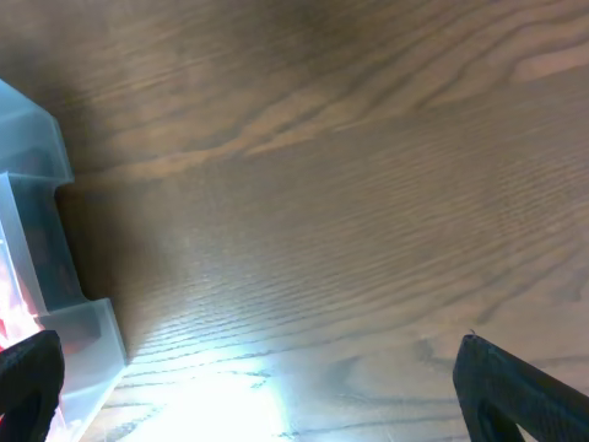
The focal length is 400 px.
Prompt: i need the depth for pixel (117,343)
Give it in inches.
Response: 12.3 inches

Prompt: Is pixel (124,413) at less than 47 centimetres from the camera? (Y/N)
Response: Y

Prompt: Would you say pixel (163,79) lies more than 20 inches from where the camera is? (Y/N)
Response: N

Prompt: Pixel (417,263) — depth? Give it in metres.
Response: 0.330 metres

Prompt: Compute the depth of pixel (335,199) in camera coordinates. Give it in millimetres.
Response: 328 millimetres

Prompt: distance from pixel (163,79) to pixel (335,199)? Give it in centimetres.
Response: 17.5 centimetres

